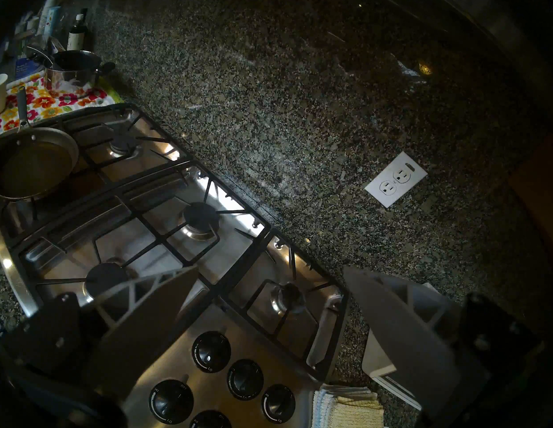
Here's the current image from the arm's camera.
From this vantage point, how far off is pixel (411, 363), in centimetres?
6.3cm.
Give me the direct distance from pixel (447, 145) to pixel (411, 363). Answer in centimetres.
44.6cm.
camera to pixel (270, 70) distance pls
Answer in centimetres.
45.1cm.
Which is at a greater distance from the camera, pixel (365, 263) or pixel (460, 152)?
Pixel (365, 263).
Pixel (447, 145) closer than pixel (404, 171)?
Yep.
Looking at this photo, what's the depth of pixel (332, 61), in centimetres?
39.0cm.
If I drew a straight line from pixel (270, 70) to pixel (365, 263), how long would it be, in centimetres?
53.4cm.
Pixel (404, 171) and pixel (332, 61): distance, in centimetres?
26.2cm.
